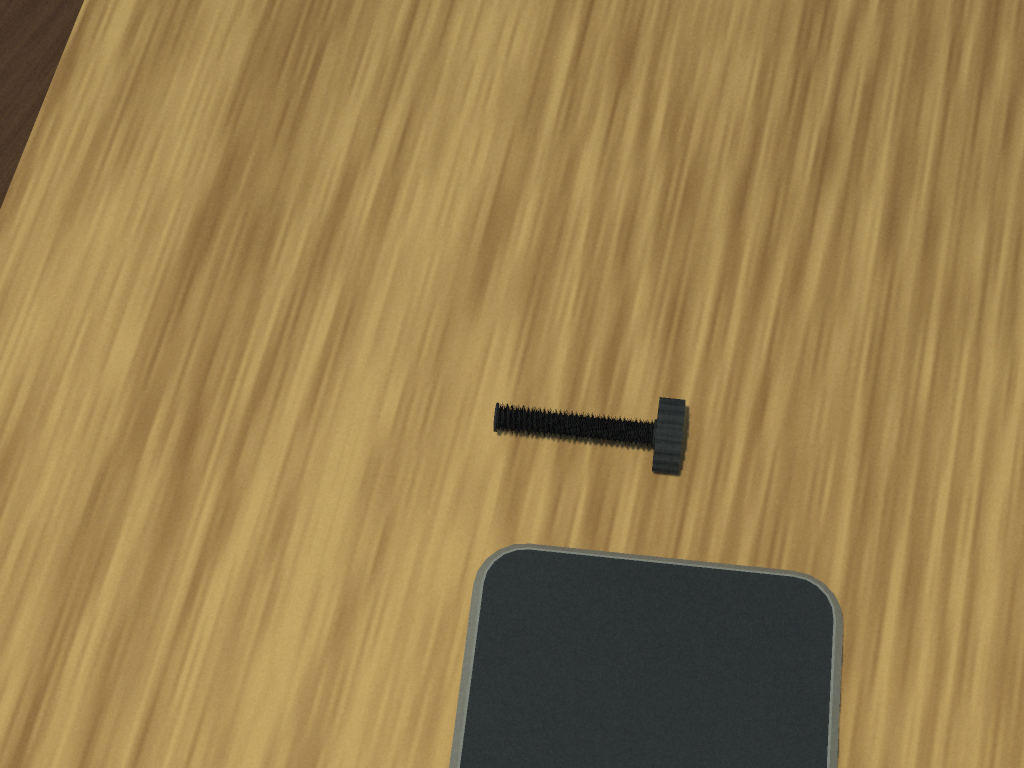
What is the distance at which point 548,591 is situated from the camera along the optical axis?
407 millimetres

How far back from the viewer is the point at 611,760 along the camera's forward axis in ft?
1.282

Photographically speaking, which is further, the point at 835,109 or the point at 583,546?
the point at 835,109

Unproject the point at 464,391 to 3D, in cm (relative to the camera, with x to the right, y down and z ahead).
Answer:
(-0.9, 0.1, 43.6)

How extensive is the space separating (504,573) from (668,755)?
46 millimetres

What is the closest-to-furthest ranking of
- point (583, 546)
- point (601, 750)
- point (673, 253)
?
point (601, 750) → point (583, 546) → point (673, 253)

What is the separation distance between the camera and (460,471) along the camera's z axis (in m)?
0.428

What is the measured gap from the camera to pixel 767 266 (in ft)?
1.478

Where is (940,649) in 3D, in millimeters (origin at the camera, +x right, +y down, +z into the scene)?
(80, 49, 410)

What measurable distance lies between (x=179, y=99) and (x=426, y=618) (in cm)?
13.2

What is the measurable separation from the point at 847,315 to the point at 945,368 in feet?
0.073

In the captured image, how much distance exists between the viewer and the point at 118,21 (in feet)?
1.578

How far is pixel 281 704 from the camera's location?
0.405 meters

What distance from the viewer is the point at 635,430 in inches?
16.58

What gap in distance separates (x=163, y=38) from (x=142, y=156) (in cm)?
3.1

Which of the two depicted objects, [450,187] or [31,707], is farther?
[450,187]

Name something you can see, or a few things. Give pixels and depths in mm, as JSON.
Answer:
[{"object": "bolt", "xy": [604, 428], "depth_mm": 422}]

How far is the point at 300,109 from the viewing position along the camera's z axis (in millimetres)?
470
